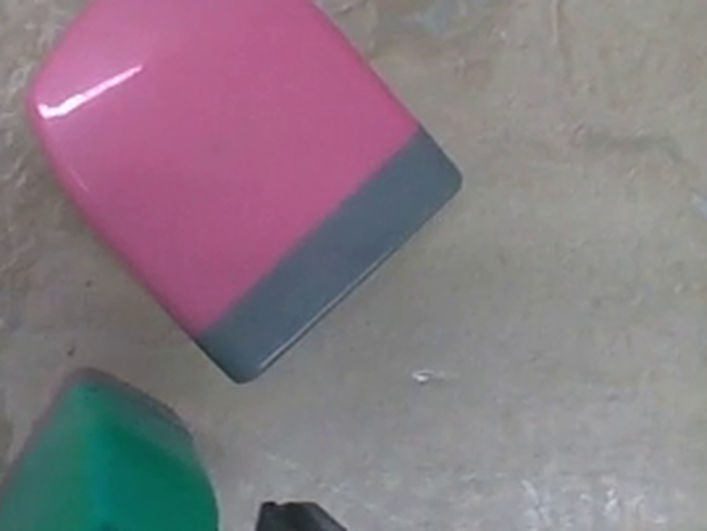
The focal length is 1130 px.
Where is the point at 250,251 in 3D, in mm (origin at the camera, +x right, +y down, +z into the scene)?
(-14, -2, 152)

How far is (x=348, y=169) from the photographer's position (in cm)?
15.4

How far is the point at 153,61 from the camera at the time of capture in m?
0.15

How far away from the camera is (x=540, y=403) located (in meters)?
0.19

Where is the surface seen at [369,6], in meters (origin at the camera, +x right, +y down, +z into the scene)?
(0.001, -0.039, 0.175)

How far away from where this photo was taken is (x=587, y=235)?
19.1cm

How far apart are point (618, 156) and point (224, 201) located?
0.07 meters

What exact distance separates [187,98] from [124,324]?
4.2 centimetres

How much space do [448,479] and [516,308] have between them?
0.03 m

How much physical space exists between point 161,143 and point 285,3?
0.02 metres

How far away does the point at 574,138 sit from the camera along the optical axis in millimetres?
188

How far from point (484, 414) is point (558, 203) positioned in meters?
0.04

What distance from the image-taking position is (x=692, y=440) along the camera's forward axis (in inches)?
7.96

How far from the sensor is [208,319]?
5.98 inches

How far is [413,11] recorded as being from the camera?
6.98 inches

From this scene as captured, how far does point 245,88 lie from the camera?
0.15 meters

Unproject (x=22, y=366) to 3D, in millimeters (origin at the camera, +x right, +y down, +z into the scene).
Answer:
(-51, 15, 168)

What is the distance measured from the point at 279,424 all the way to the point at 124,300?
3.2 cm
